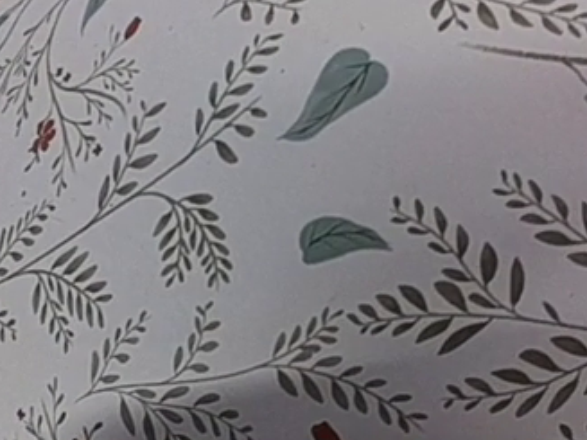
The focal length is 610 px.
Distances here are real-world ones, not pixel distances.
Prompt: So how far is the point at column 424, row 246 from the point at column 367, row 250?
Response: 14 mm

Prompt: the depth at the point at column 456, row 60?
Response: 144 mm

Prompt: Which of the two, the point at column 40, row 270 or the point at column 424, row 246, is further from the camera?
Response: The point at column 40, row 270

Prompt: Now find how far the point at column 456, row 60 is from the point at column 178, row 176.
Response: 84 mm

